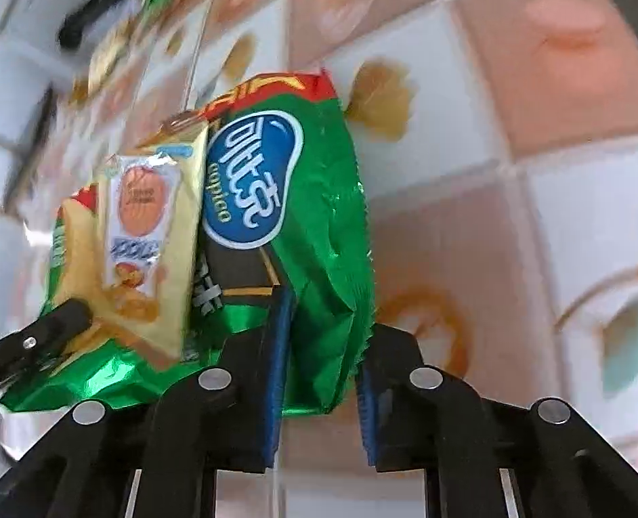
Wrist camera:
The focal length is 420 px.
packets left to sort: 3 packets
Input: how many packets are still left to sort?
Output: 3 packets
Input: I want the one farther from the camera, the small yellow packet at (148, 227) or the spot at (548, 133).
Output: The small yellow packet
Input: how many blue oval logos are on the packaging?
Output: just one
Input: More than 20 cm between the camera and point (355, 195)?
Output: Nope
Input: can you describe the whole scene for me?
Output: a green and red snack bag and a smaller pale yellow packet sit together on a surface with pink and white squares. black gripper parts with blue edges reach in from the bottom. the background at the upper left is blurry, with some dark and pale shapes.
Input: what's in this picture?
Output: a gripper's dark jaws are next to a couple of shiny snack packets on a patterned tiled surface.
